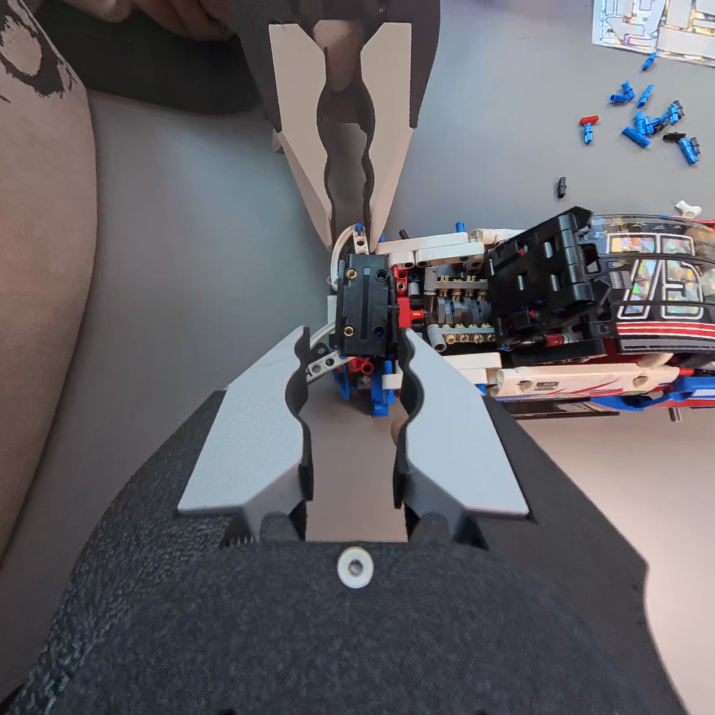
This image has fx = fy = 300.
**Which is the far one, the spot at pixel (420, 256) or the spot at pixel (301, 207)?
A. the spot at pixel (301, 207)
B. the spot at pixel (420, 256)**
A. the spot at pixel (301, 207)

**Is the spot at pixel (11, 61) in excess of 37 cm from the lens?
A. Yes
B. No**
B. No

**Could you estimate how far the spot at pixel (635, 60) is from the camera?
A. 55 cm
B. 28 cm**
B. 28 cm

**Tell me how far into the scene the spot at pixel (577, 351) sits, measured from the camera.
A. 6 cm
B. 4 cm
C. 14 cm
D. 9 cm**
C. 14 cm

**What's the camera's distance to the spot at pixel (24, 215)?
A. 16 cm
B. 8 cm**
A. 16 cm

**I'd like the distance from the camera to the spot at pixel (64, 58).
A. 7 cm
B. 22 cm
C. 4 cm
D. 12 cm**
B. 22 cm

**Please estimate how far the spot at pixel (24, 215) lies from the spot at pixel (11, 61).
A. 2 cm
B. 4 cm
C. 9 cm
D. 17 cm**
C. 9 cm

